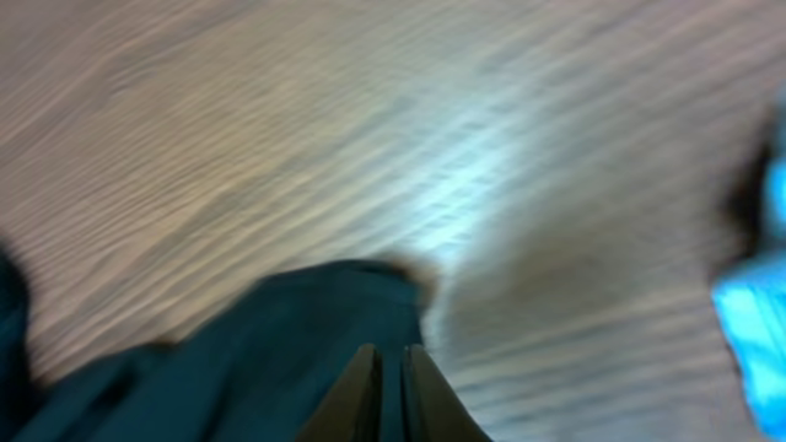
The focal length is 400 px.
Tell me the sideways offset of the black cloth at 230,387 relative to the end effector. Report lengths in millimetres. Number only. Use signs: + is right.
-82
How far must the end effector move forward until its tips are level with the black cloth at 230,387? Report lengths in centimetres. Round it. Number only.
8
